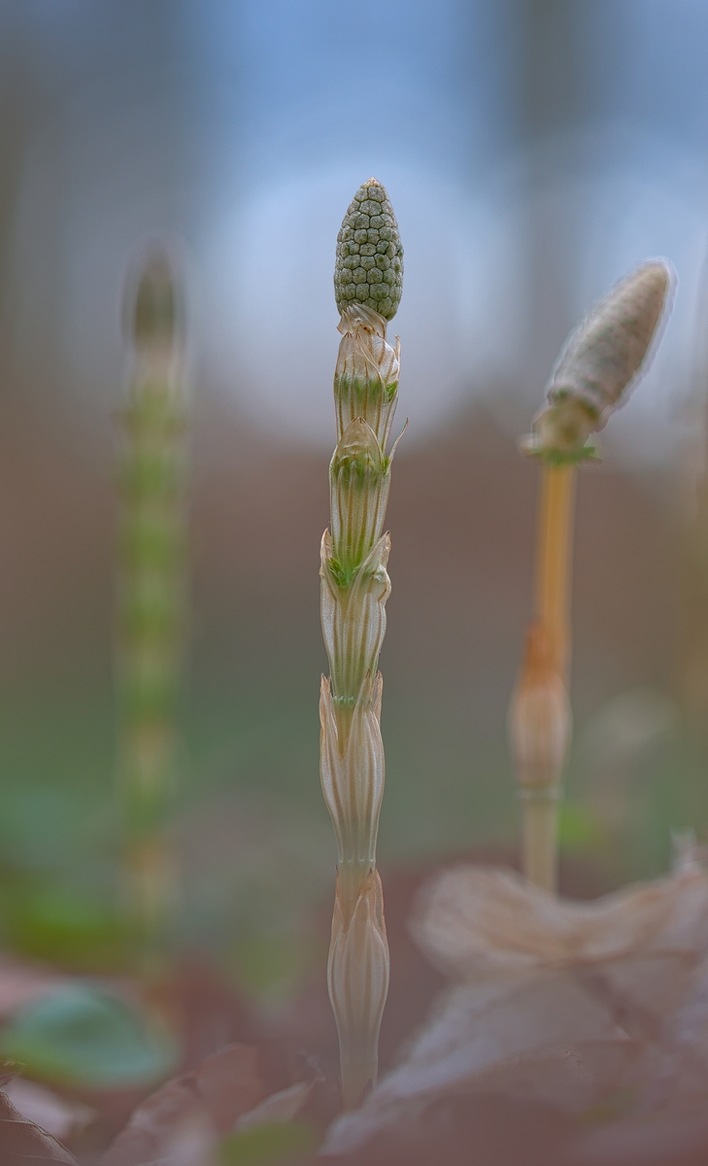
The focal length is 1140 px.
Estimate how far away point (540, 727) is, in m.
0.145
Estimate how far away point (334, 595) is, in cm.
11.5
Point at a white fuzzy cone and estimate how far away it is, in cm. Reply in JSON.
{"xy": [603, 360], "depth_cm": 13.6}
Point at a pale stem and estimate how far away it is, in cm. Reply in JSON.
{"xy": [560, 658], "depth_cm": 15.3}
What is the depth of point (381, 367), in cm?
11.5
